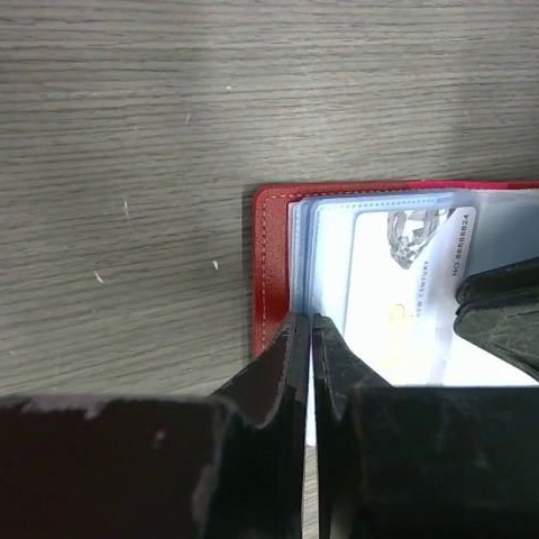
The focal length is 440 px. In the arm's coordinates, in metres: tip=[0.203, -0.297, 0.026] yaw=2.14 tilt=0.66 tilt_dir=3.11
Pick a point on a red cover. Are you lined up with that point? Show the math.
Red cover: pixel (271, 294)
Spot straight below the gripper: (294, 311)
Error right in the image: about -0.010 m
Error up in the image: about 0.010 m
Image right, in the arm's axes = (cos(yaw), sin(yaw)) = (cos(2.14), sin(2.14)) = (-0.539, 0.842)
Image up, in the arm's axes = (-sin(yaw), cos(yaw)) = (-0.842, -0.539)
Move = error right * image right + error up * image up = -0.010 * (-0.539, 0.842) + 0.010 * (-0.842, -0.539) = (-0.003, -0.014) m
New position = tip + move = (0.203, -0.297) + (-0.003, -0.014) = (0.200, -0.311) m
Length of the move = sqrt((-0.003)^2 + (-0.014)^2) = 0.014 m
Lined up (within 0.02 m)? 0.014 < 0.02, so yes
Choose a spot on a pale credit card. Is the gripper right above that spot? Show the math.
Pale credit card: pixel (409, 258)
Spot straight below the gripper: (294, 311)
Error right in the image: about 0.040 m
Error up in the image: about 0.018 m
Image right, in the arm's axes = (cos(yaw), sin(yaw)) = (cos(2.14), sin(2.14)) = (-0.539, 0.842)
Image up, in the arm's axes = (-sin(yaw), cos(yaw)) = (-0.842, -0.539)
Move = error right * image right + error up * image up = 0.040 * (-0.539, 0.842) + 0.018 * (-0.842, -0.539) = (-0.037, 0.024) m
New position = tip + move = (0.203, -0.297) + (-0.037, 0.024) = (0.166, -0.273) m
Length of the move = sqrt((-0.037)^2 + 0.024^2) = 0.044 m
Lined up (within 0.02 m)? 0.044 >= 0.02, so no
